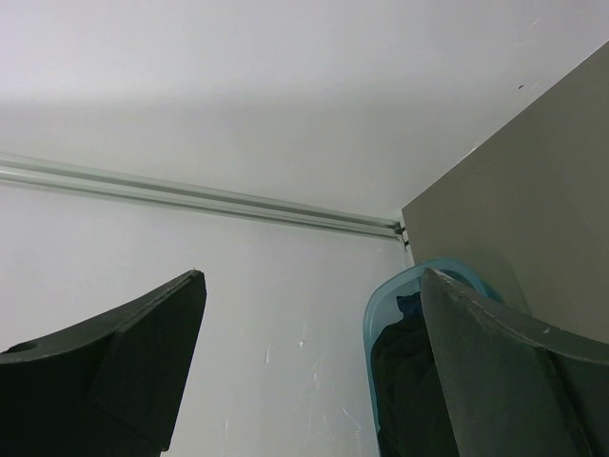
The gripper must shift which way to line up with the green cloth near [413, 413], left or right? right
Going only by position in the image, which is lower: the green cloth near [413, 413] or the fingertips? the green cloth near [413, 413]
